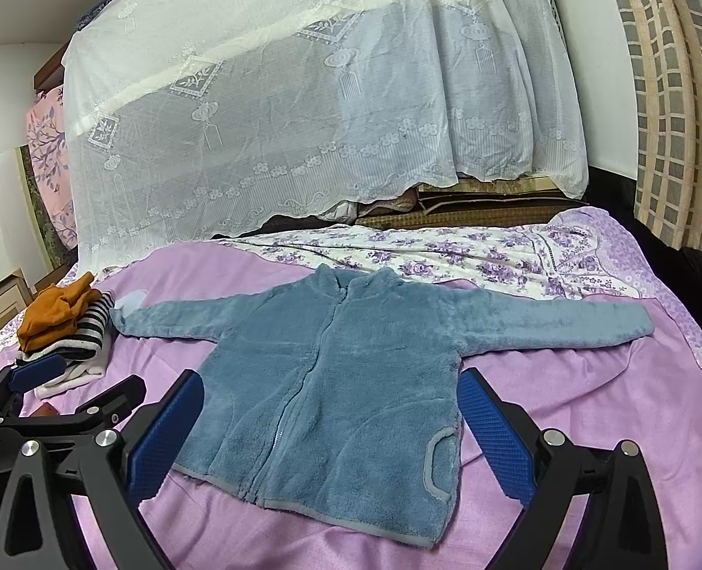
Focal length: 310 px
Which one is deeper in the image, pixel (141, 183) or pixel (426, 404)?
Answer: Pixel (141, 183) is further away.
Tell me the distance between pixel (325, 55) and pixel (426, 404). (in cm)
Answer: Looks like 87.2 centimetres.
Estimate the camera's range to pixel (465, 194). (in cm)
Answer: It's 80.1 centimetres away.
What's the depth of pixel (398, 243) in this frame? (in cm)
Answer: 67.3 centimetres, roughly.
I'd like to know the distance between pixel (161, 100) and pixel (557, 137). (in cm)
Answer: Somewhere around 125.2 centimetres.
What distance is pixel (325, 55) from the camera at? (in cm)
Answer: 70.3 centimetres, roughly.
